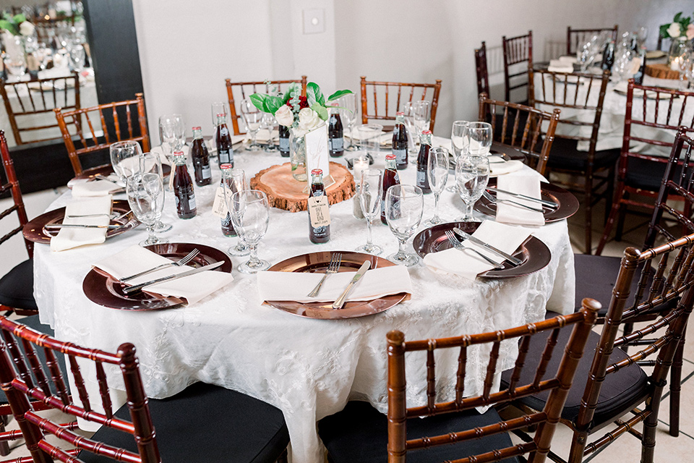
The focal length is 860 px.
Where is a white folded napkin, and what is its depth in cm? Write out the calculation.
Position in the image: (334, 284)
Endpoints: (259, 289), (410, 283)
Apparent size = sqrt((410 - 259)^2 + (289 - 283)^2) = 151 px
True size ≈ 33.1 cm
Depth = focal length * true size / apparent size = 860 * 33.1 / 151 = 188.5 cm
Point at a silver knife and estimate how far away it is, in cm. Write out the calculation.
Position in the image: (172, 277)
Endpoints: (123, 291), (223, 262)
Apparent size = sqrt((223 - 123)^2 + (291 - 262)^2) = 104 px
True size ≈ 22.8 cm
Depth = focal length * true size / apparent size = 860 * 22.8 / 104 = 188.5 cm
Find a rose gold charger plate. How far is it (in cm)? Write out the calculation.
Position in the image: (145, 299)
Endpoints: (90, 299), (225, 253)
Apparent size = sqrt((225 - 90)^2 + (299 - 253)^2) = 143 px
True size ≈ 31.3 cm
Depth = focal length * true size / apparent size = 860 * 31.3 / 143 = 188.2 cm
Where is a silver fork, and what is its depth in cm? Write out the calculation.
Position in the image: (166, 265)
Endpoints: (121, 281), (199, 252)
Apparent size = sqrt((199 - 121)^2 + (281 - 252)^2) = 83 px
True size ≈ 19.7 cm
Depth = focal length * true size / apparent size = 860 * 19.7 / 83 = 204.1 cm
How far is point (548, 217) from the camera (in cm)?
221.8
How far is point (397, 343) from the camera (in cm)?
146.8
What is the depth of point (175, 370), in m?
1.904
